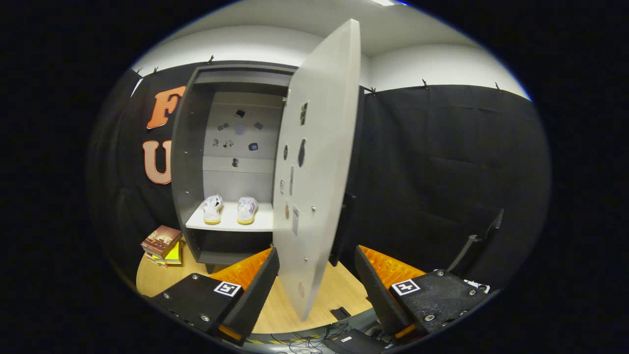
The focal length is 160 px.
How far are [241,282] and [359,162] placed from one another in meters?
1.222

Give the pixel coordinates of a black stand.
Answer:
[478,243]

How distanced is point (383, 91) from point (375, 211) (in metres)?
1.051

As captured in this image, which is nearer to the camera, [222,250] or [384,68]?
[222,250]

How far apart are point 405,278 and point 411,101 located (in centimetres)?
114.2

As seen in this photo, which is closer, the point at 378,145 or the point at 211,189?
the point at 211,189

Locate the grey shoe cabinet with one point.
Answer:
(189, 162)

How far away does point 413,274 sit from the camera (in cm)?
8.1

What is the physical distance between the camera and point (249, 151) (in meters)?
0.668

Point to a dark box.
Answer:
[351,341]

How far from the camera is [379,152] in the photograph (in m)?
1.061

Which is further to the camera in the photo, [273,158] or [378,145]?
[378,145]

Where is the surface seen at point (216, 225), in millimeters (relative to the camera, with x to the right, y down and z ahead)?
(-340, 160, 441)

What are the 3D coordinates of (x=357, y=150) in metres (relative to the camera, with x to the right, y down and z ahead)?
(0.287, -0.282, 1.170)

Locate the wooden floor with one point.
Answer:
(344, 292)

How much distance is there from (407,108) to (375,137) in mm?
353

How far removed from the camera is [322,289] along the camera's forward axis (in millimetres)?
519

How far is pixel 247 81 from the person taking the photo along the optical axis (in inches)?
13.84

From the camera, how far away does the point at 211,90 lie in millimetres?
443

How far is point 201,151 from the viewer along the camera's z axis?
539 millimetres

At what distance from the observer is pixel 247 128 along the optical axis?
0.633m
